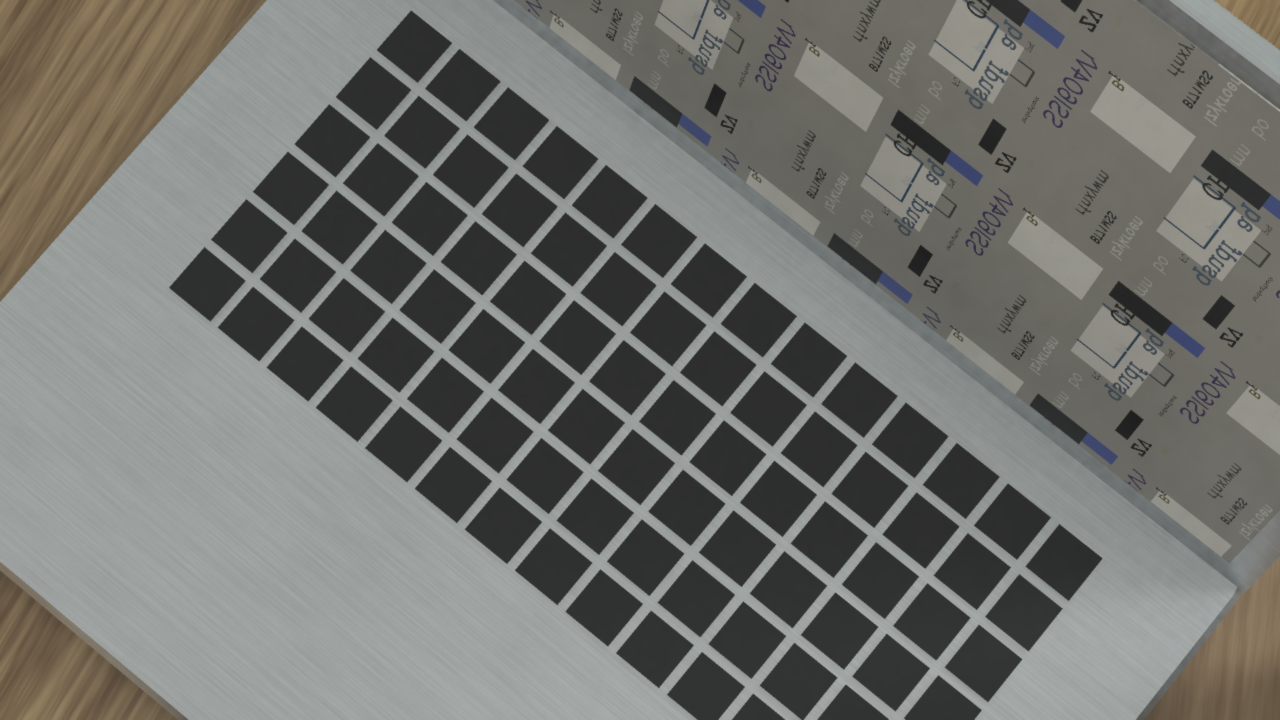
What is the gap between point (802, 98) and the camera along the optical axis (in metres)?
0.912

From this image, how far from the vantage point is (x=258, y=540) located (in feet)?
3.119

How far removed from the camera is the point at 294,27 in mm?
983

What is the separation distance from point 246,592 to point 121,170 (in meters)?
0.133

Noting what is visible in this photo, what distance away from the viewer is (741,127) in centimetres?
94.4

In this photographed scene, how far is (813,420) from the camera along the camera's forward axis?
95.8 centimetres

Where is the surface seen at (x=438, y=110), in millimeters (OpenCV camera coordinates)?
(-60, -75, 978)

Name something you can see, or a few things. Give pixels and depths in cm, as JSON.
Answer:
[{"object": "laptop", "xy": [664, 363], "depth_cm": 96.2}]

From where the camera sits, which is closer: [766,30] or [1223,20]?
[1223,20]

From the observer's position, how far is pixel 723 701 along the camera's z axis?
0.940 m

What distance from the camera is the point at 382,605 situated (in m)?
0.947

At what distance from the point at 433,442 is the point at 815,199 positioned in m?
0.132

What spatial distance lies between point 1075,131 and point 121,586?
0.310 meters

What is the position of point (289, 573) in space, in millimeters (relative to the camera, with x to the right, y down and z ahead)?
(-102, 62, 949)

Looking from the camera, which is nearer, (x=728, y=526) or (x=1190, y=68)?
(x=1190, y=68)

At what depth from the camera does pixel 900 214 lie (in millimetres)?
922

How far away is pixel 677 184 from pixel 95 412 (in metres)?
0.185

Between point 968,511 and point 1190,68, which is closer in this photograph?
point 1190,68
